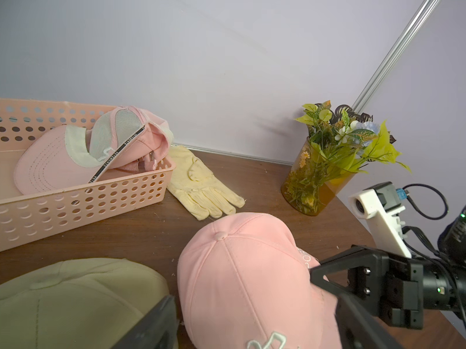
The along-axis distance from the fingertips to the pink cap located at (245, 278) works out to 5.4 cm.
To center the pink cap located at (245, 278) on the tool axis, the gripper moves 0.6 cm left and 4.9 cm down.
